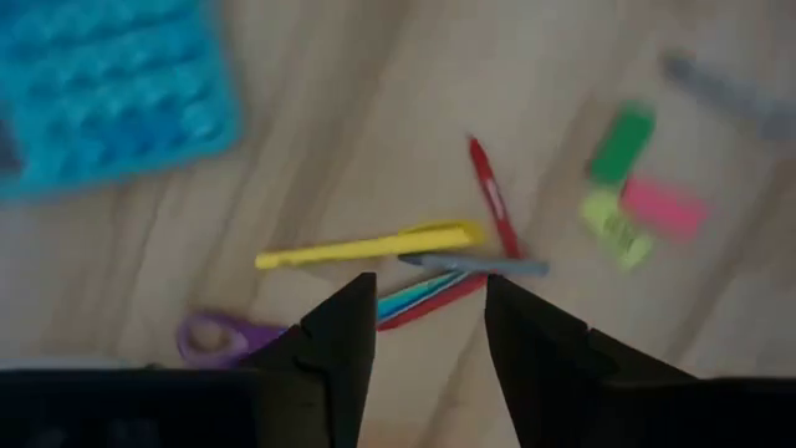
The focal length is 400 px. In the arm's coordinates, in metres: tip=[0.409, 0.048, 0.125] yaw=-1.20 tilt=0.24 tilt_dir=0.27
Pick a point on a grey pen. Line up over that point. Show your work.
Grey pen: at (449, 261)
Spot straight below the gripper: (413, 236)
Gap right in the image ≈ 0.021 m
Gap up in the image ≈ -0.016 m
Image right, in the arm's axes = (cos(yaw), sin(yaw)) = (cos(-1.20), sin(-1.20)) = (0.362, -0.932)
Image up, in the arm's axes = (-sin(yaw), cos(yaw)) = (0.932, 0.362)
Move = gap right * image right + gap up * image up = 0.021 * (0.362, -0.932) + (-0.016) * (0.932, 0.362) = (-0.007, -0.025) m
New position = tip + move = (0.409, 0.048) + (-0.007, -0.025) = (0.402, 0.023) m
Length of the move = sqrt((-0.007)^2 + (-0.025)^2) = 0.026 m
Lined up before moving (within 0.02 m)? 0.026 >= 0.02, so no
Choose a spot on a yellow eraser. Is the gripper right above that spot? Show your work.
Yellow eraser: at (623, 237)
Spot straight below the gripper: (413, 236)
Gap right in the image ≈ 0.129 m
Gap up in the image ≈ -0.002 m
Image right, in the arm's axes = (cos(yaw), sin(yaw)) = (cos(-1.20), sin(-1.20)) = (0.362, -0.932)
Image up, in the arm's axes = (-sin(yaw), cos(yaw)) = (0.932, 0.362)
Move = gap right * image right + gap up * image up = 0.129 * (0.362, -0.932) + (-0.002) * (0.932, 0.362) = (0.045, -0.121) m
New position = tip + move = (0.409, 0.048) + (0.045, -0.121) = (0.454, -0.073) m
Length of the move = sqrt(0.045^2 + (-0.121)^2) = 0.129 m
Lined up (within 0.02 m)? 0.129 >= 0.02, so no
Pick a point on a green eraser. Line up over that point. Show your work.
Green eraser: at (628, 136)
Spot straight below the gripper: (413, 236)
Gap right in the image ≈ 0.127 m
Gap up in the image ≈ 0.058 m
Image right, in the arm's axes = (cos(yaw), sin(yaw)) = (cos(-1.20), sin(-1.20)) = (0.362, -0.932)
Image up, in the arm's axes = (-sin(yaw), cos(yaw)) = (0.932, 0.362)
Move = gap right * image right + gap up * image up = 0.127 * (0.362, -0.932) + 0.058 * (0.932, 0.362) = (0.100, -0.097) m
New position = tip + move = (0.409, 0.048) + (0.100, -0.097) = (0.509, -0.049) m
Length of the move = sqrt(0.100^2 + (-0.097)^2) = 0.139 m
Lined up before moving (within 0.02 m)? 0.139 >= 0.02, so no
